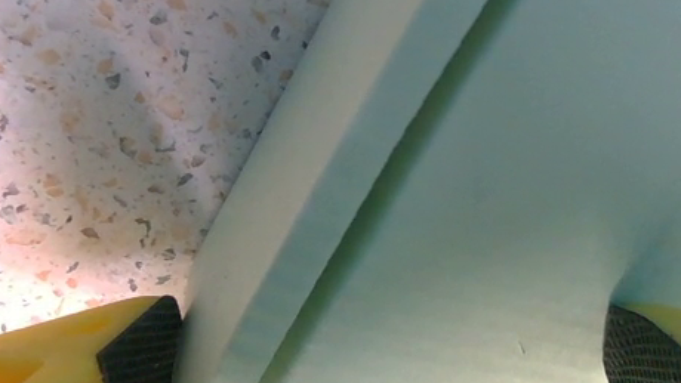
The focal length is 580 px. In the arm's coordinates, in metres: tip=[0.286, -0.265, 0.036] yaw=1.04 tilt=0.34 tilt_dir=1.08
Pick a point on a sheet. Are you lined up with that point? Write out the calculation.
Sheet: pixel (548, 133)
Going straight down, the gripper lands at: (394, 329)
Offset right in the picture ≈ 0.021 m
Offset up in the picture ≈ 0.035 m
Picture right, in the arm's axes = (cos(yaw), sin(yaw)) = (cos(1.04), sin(1.04)) = (0.506, 0.862)
Picture up, in the arm's axes = (-sin(yaw), cos(yaw)) = (-0.862, 0.506)
Move = offset right × picture right + offset up × picture up = 0.021 × (0.506, 0.862) + 0.035 × (-0.862, 0.506) = (-0.020, 0.036) m
Target = tip + move = (0.286, -0.265) + (-0.020, 0.036) = (0.266, -0.229) m
Distance to move = √((-0.020)² + 0.036²) = 0.041 m
Lined up (within 0.02 m)? 0.041 ≥ 0.02, so no
